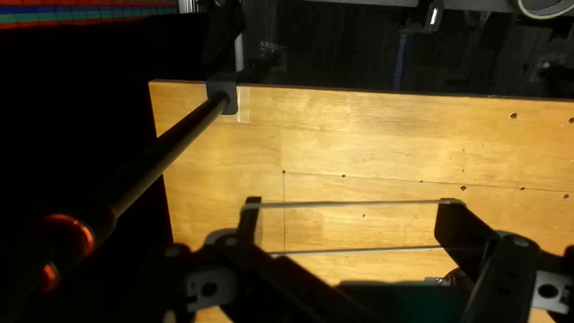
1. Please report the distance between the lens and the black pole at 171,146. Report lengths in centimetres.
Close to 33.9 cm.
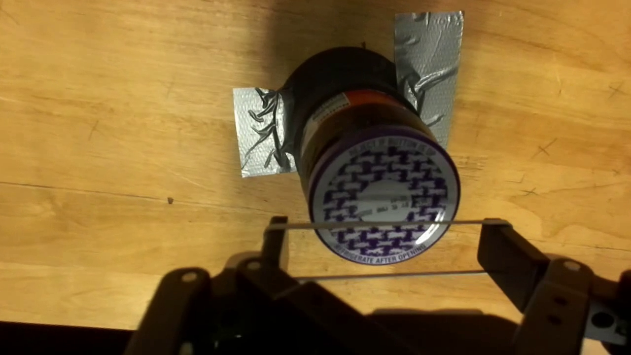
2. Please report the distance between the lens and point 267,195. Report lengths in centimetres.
Close to 30.4 cm.
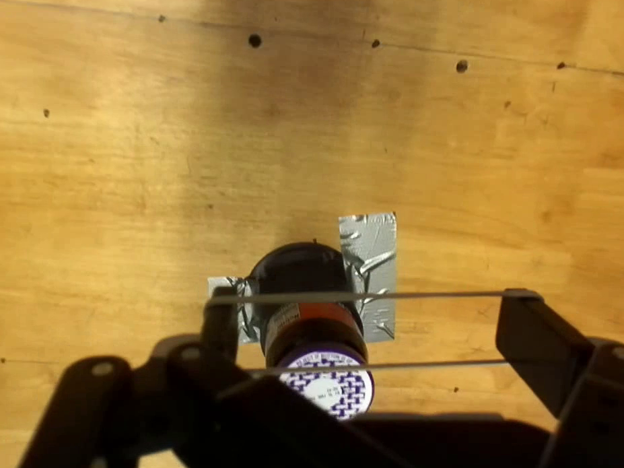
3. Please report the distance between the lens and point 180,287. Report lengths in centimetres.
Close to 42.8 cm.
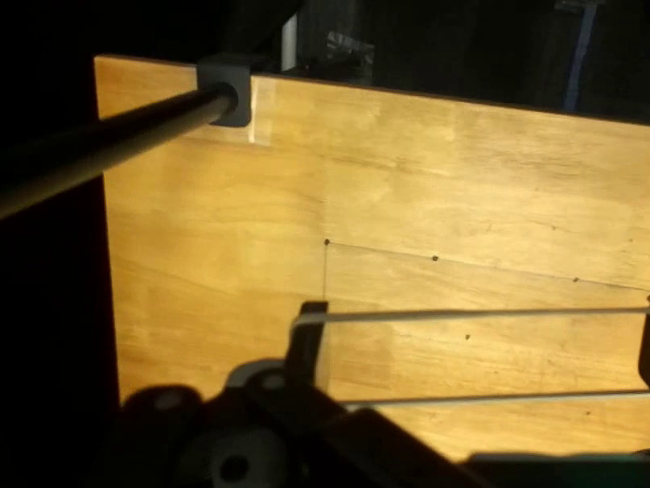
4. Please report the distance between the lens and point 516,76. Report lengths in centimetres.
Close to 130.1 cm.
